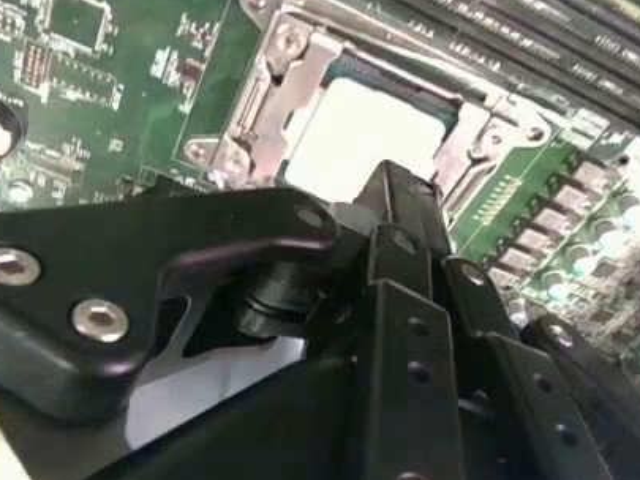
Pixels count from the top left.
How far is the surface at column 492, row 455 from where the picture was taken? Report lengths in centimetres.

Looks like 8.4 centimetres.

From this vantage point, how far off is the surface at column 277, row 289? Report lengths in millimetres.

Roughly 107 millimetres from the viewpoint.

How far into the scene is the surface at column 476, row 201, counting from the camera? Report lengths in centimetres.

Maybe 21.7 centimetres.

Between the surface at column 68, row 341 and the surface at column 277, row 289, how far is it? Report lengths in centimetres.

Estimated: 4.4 centimetres.

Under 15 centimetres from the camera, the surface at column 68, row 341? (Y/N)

Y

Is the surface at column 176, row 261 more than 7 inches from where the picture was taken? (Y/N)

N

